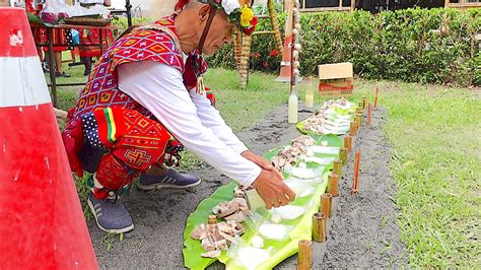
Report the depth value at the clear bottle with liquid near (310,92). (Unit: meters) Round it. Return JSON.
Answer: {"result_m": 5.0}
Camera-to-bamboo stake in ground near (356,173) range (meters)? Round it. Return JSON.
Answer: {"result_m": 2.9}
Measure the straight-line distance from the gray sneaker near (167,181) to the embroidered vest near (135,52). (Unit: meters) Round it. Return JSON.
Answer: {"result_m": 0.8}
Say how far the wooden table near (52,45) is from the bamboo stake in ground near (356,173). (Unit: meters) Round it. Return JSON.
Answer: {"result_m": 2.5}
Would you say the gray sneaker near (167,181) or the wooden table is farther from the camera? Return JSON.
Answer: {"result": "wooden table"}
Depth of the man's white long-sleeve shirt from the viewer (meters)? Round it. Return JSON.
Answer: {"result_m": 2.4}
What distance separates the embroidered vest from the camera (meters)? Round it. Return JSON.
Answer: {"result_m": 2.4}
